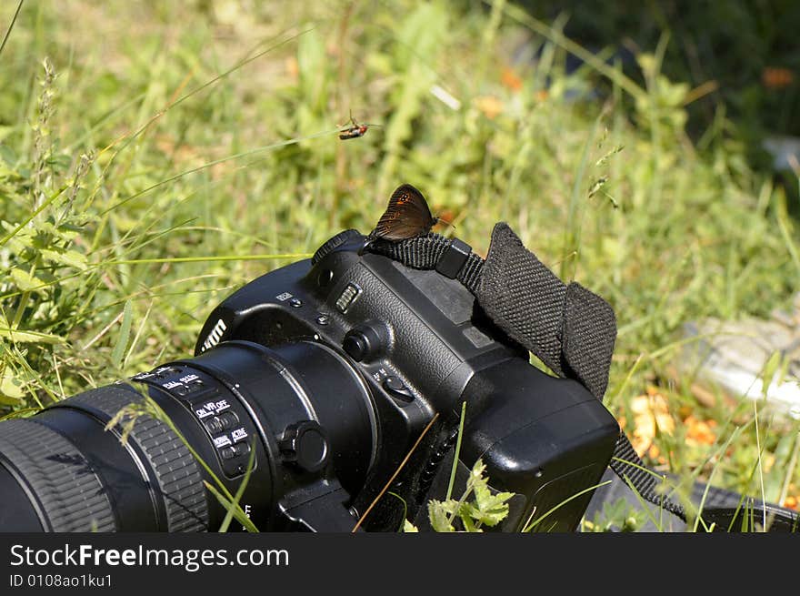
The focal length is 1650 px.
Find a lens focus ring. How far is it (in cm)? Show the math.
Position in the image: (159, 456)
Edge pixels: (101, 387), (206, 529)
Size in pixels = √((206 − 101)² + (529 − 387)²) = 177 px
Actual size ≈ 6.2 cm
Depth = focal length × actual size ÷ size in pixels = 1650 × 6.2 ÷ 177 = 57.8 cm
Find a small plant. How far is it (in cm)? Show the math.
Position in the image: (468, 507)
Edge pixels: (404, 530), (512, 492)
Size in pixels = √((512 − 404)² + (530 − 492)²) = 114 px
Actual size ≈ 4.2 cm
Depth = focal length × actual size ÷ size in pixels = 1650 × 4.2 ÷ 114 = 60.8 cm
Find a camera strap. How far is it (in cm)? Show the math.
Position in the image: (535, 320)
Edge pixels: (432, 233), (685, 517)
Size in pixels = √((685 − 432)² + (517 − 233)²) = 380 px
Actual size ≈ 15.1 cm
Depth = focal length × actual size ÷ size in pixels = 1650 × 15.1 ÷ 380 = 65.6 cm
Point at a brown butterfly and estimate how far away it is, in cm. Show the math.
Position in the image: (405, 216)
Edge pixels: (371, 238), (425, 199)
Size in pixels = √((425 − 371)² + (238 − 199)²) = 67 px
Actual size ≈ 2.6 cm
Depth = focal length × actual size ÷ size in pixels = 1650 × 2.6 ÷ 67 = 64.0 cm
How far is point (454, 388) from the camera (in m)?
0.634
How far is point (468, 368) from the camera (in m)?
0.635
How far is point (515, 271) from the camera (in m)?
0.647
